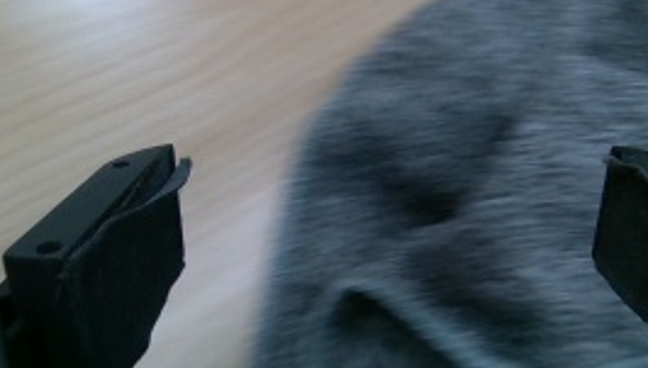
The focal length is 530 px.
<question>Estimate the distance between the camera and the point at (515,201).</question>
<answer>About 16.9 cm.</answer>
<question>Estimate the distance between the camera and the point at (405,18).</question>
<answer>About 22.3 cm.</answer>
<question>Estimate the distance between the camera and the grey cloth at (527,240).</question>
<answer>About 16.1 cm.</answer>
